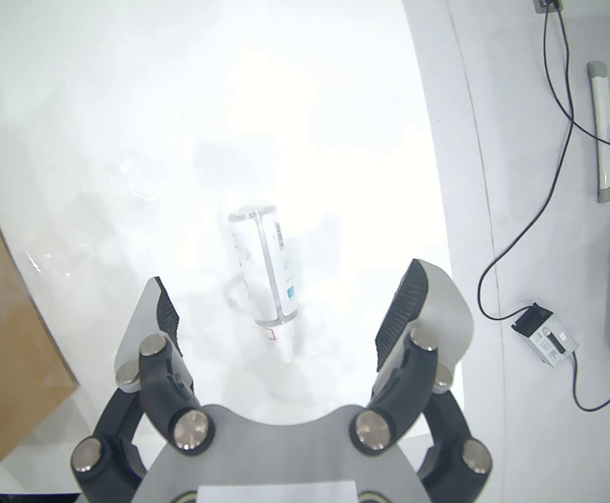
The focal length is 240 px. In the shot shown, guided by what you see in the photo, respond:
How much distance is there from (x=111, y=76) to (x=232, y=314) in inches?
8.97

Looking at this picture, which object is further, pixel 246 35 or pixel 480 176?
pixel 480 176

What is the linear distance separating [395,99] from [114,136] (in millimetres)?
233

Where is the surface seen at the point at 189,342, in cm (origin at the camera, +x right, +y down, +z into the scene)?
(-11.6, 9.3, 23.7)

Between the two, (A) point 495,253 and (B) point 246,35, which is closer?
(B) point 246,35

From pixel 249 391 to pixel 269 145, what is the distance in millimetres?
242

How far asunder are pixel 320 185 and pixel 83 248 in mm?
224

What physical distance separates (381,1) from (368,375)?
0.332m

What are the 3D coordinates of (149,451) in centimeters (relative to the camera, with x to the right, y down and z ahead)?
(-18.4, 23.9, 26.7)

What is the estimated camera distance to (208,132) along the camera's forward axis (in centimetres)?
19.3

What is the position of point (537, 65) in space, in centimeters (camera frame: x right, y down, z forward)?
(80.7, -64.0, 77.7)

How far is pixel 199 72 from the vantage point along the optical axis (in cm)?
18.2

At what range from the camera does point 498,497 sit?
3.863ft

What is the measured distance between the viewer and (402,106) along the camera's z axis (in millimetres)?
196

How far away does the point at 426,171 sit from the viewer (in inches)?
8.20

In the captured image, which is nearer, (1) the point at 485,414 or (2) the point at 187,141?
(2) the point at 187,141

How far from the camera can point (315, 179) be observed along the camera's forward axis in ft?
0.677

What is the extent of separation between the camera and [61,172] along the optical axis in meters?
0.193

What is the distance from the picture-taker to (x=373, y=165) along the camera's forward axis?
0.674 ft

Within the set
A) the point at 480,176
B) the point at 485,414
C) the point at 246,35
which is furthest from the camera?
the point at 485,414

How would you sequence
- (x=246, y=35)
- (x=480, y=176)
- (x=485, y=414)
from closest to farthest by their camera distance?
(x=246, y=35) < (x=480, y=176) < (x=485, y=414)

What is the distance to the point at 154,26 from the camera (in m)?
0.172

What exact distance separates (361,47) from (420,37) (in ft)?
2.829
